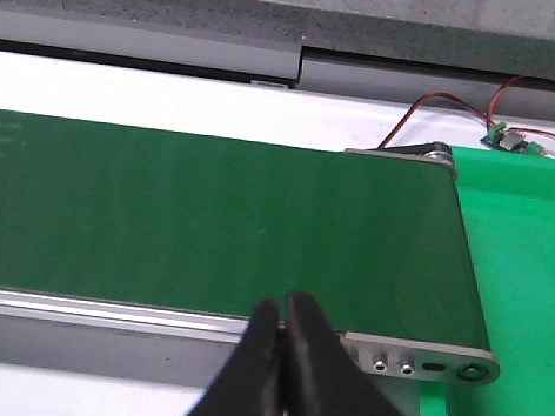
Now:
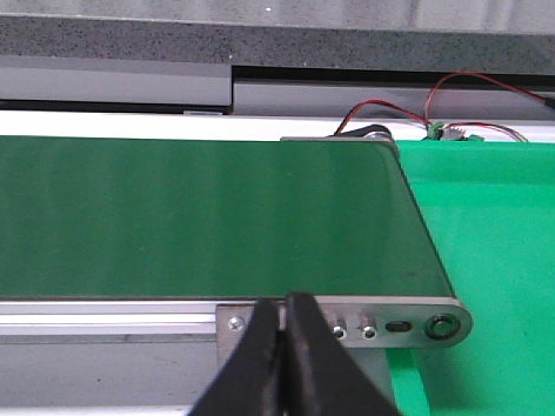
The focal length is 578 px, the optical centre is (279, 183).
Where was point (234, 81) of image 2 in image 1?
[303, 57]
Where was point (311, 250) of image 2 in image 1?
[363, 282]
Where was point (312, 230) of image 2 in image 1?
[366, 259]
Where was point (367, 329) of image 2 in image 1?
[406, 367]
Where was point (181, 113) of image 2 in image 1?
[248, 82]
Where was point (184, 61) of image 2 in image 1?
[257, 37]
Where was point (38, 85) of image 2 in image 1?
[117, 43]
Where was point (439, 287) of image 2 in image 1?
[475, 335]
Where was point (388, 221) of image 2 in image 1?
[438, 257]
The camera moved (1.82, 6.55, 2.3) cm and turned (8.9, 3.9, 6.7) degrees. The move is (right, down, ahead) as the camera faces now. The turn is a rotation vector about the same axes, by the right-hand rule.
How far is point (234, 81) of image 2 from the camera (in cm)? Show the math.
Same point in image 1: (303, 57)
Lens distortion: small
With the camera's turn undone = (303, 57) rotated by (-8.9, -3.9, -6.7) degrees = (254, 149)
Parallax in y = 149 − 81 = 68 px
Pixels from centre = 149 − 183 = -34 px
Depth = (focal length × move down − pixels from centre × move ahead) / parallax = (578 × 6.55 − (-34) × 2.3) / 68 = (3785.9 − (-78.2)) / 68 = 3864.1 / 68 = 56.8 cm
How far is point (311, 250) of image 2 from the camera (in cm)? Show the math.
Same point in image 1: (363, 282)
Lens distortion: small
With the camera's turn undone = (363, 282) rotated by (-8.9, -3.9, -6.7) degrees = (342, 368)
Parallax in y = 368 − 250 = 118 px
Pixels from centre = 368 − 183 = 185 px
Depth = (focal length × move down − pixels from centre × move ahead) / parallax = (578 × 6.55 − 185 × 2.3) / 118 = (3785.9 − 425.5) / 118 = 3360.4 / 118 = 28.5 cm
